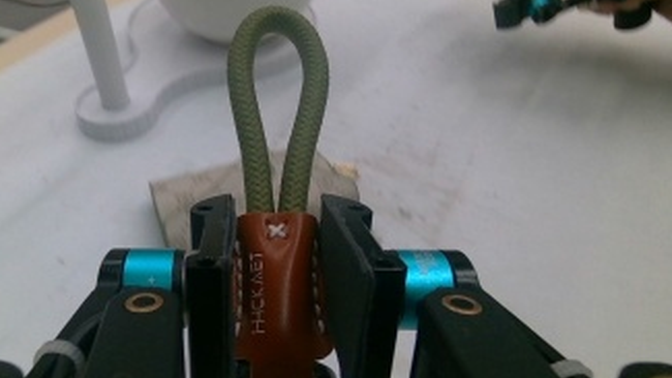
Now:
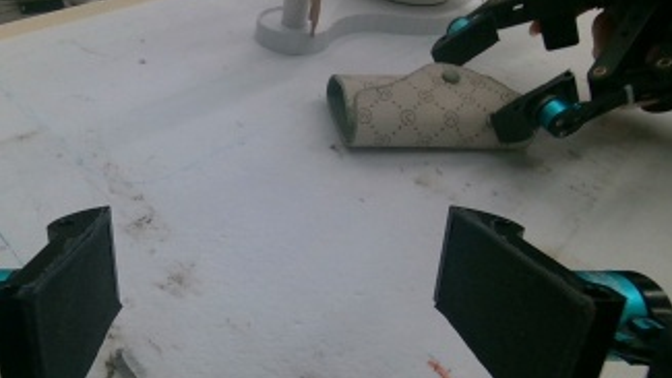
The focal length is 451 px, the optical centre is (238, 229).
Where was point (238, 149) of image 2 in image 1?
[59, 299]
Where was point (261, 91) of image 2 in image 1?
[85, 205]
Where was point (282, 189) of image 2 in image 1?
hidden
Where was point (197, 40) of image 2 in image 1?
[14, 143]
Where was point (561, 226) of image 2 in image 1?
hidden
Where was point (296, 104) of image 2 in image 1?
[123, 214]
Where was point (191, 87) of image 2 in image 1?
[7, 218]
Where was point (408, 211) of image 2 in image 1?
hidden
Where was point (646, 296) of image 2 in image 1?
on the gripper
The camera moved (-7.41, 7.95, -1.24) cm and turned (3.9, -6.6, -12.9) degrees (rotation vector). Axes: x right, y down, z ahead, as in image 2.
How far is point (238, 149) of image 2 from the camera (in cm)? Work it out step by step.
In image 1: (59, 299)
Lens distortion: small
With the camera's turn undone = (59, 299) rotated by (-3.9, 6.6, 12.9) degrees = (101, 292)
Parallax in y = 292 - 149 = 143 px
Pixels from centre = 292 - 229 = 63 px
Depth = (focal length × move down - pixels from centre × move ahead) / parallax = (451 × 7.95 - 63 × (-1.24)) / 143 = (3585.45 - (-78.12)) / 143 = 3663.57 / 143 = 25.6 cm
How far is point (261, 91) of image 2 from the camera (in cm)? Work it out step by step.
In image 1: (85, 205)
Lens distortion: small
With the camera's turn undone = (85, 205) rotated by (-3.9, 6.6, 12.9) degrees = (146, 209)
Parallax in y = 209 - 91 = 118 px
Pixels from centre = 209 - 229 = -20 px
Depth = (focal length × move down - pixels from centre × move ahead) / parallax = (451 × 7.95 - (-20) × (-1.24)) / 118 = (3585.45 - 24.8) / 118 = 3560.65 / 118 = 30.2 cm
